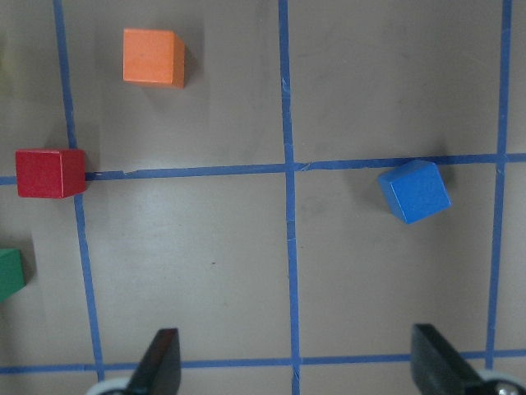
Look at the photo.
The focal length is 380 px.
### how far is the red block at [48, 173] off the gripper centerline, left or right? Roughly is fine. Reply in plain English.
23 centimeters to the left, more or less.

### how far is the blue block at [413, 188] off the gripper centerline, left or right? Roughly is fine. Reply in plain English.
14 centimeters to the right, more or less.

### how far is the green cube at [11, 275] off the gripper centerline, left or right? Roughly is fine. Reply in plain English.
31 centimeters to the left, more or less.

### For the gripper to line up with the blue block at [413, 188], what vertical move in the end effector's frame is needed? Roughly is fine. Reply in plain English.
Moving 4 centimeters up aligns it.

